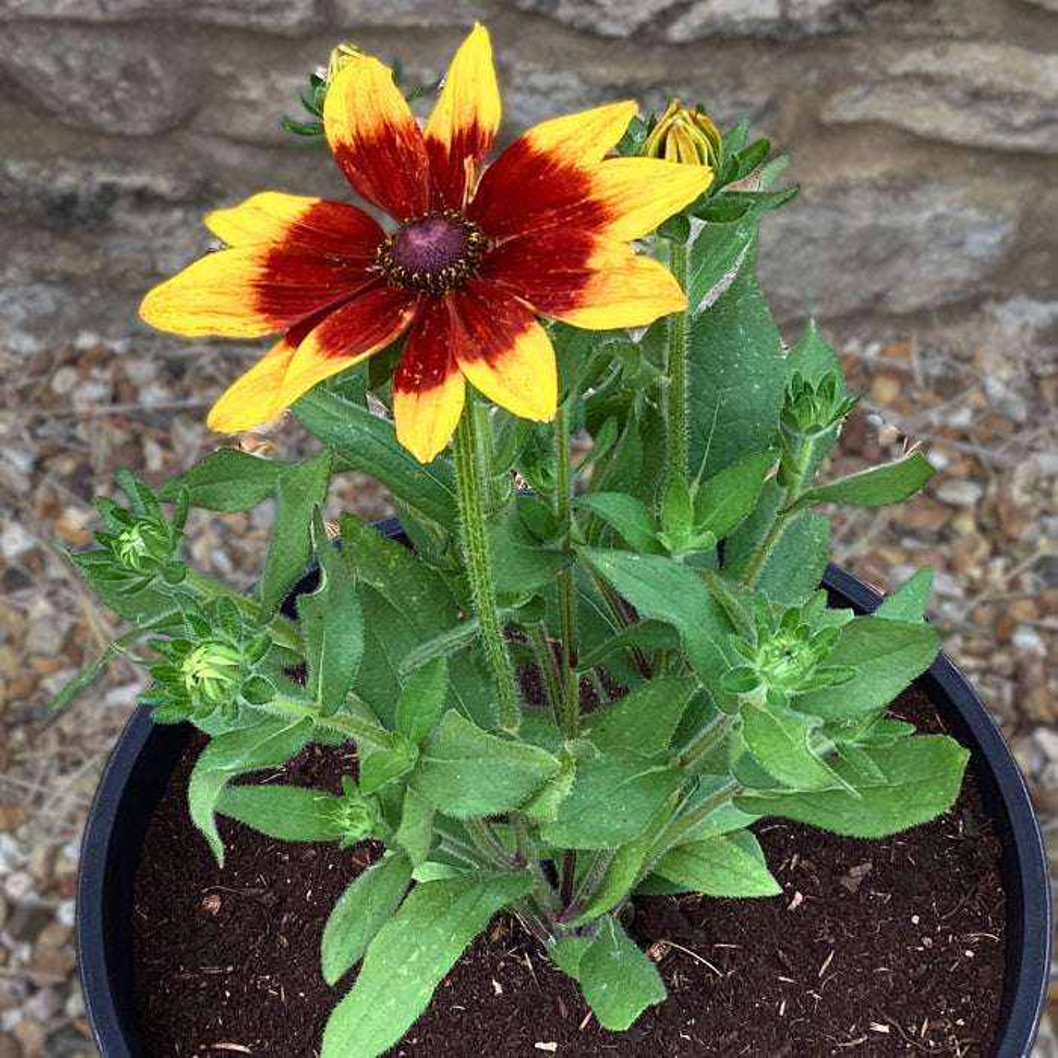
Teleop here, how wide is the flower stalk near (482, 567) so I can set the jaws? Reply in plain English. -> For the flower stalk near (482, 567), the width is 4 mm.
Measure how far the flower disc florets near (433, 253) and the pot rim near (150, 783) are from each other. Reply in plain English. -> The estimated distance from the pot rim near (150, 783) to the flower disc florets near (433, 253) is 237 mm.
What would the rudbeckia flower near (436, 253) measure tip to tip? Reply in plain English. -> The real-world length of the rudbeckia flower near (436, 253) comes to approximately 103 mm.
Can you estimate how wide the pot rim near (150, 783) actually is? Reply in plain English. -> The breadth of the pot rim near (150, 783) is about 248 mm.
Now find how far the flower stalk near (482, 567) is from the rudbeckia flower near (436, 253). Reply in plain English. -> The rudbeckia flower near (436, 253) and the flower stalk near (482, 567) sit about 63 mm from each other.
